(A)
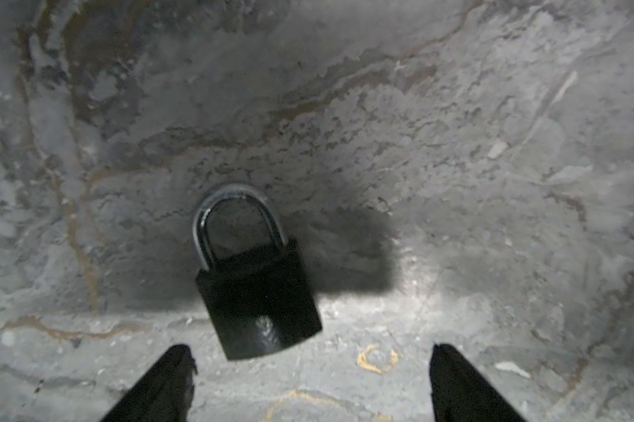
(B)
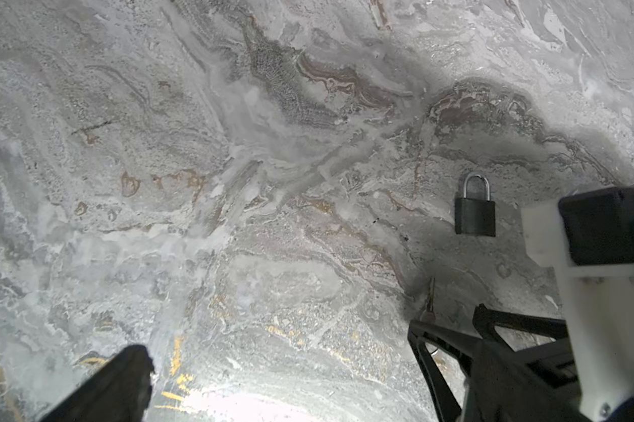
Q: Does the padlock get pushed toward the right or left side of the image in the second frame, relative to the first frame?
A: right
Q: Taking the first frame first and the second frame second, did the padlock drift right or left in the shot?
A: right
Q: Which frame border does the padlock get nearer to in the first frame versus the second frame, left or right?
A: left
